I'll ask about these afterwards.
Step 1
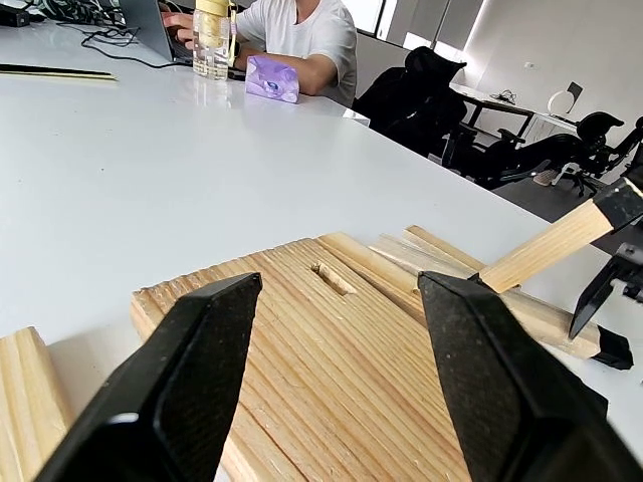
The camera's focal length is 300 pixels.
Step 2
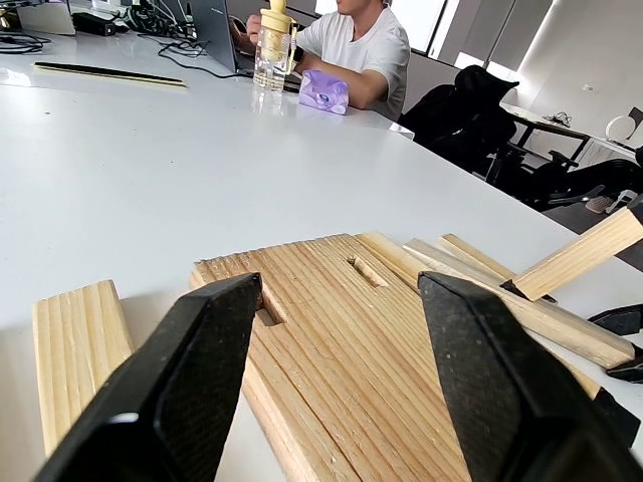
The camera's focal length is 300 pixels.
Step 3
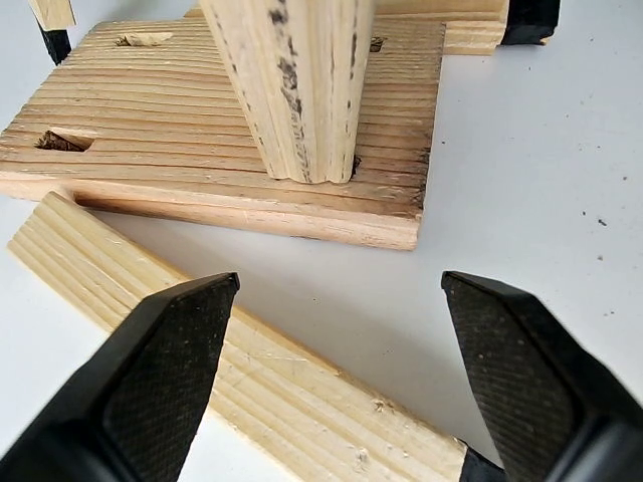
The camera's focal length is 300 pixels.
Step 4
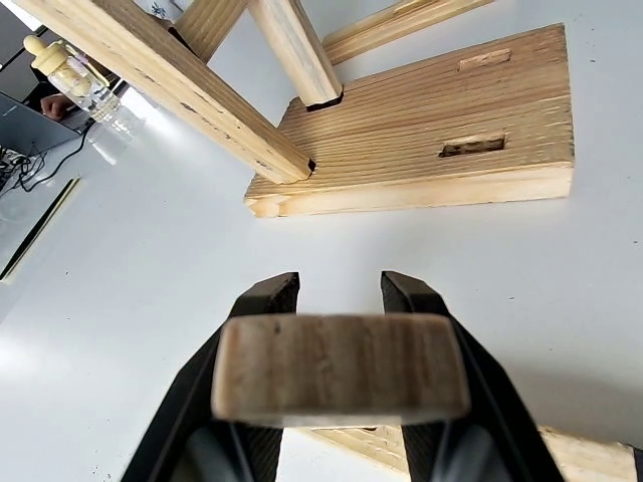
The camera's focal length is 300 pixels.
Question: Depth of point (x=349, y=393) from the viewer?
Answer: Around 5.6 cm

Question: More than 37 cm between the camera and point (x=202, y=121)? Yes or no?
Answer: No

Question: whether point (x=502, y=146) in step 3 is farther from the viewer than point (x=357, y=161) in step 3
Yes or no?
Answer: Yes

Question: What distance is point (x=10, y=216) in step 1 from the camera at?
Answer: Around 22.0 cm

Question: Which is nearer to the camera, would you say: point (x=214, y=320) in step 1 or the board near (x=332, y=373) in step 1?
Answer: Point (x=214, y=320) in step 1

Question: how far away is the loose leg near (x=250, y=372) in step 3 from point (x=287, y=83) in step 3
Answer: Around 9.3 cm

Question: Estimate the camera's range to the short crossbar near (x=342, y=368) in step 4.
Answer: Around 5.7 cm

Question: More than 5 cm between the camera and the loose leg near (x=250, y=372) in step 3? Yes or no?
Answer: Yes

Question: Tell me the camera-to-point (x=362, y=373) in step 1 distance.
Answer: Around 16.6 cm

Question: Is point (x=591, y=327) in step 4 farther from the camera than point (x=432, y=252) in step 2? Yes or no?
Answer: No

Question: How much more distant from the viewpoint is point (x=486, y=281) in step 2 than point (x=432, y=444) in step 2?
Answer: Around 15.2 cm

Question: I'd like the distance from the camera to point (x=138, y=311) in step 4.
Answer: Around 27.9 cm

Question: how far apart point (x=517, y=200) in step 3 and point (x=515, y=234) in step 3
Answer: Around 2.0 cm

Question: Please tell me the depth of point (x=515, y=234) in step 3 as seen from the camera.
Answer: Around 14.5 cm

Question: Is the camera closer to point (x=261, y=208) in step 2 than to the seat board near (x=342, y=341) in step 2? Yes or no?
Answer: No

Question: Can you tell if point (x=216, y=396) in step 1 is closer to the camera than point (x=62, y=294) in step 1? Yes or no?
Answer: Yes

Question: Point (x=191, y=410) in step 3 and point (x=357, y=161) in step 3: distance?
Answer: Around 10.9 cm

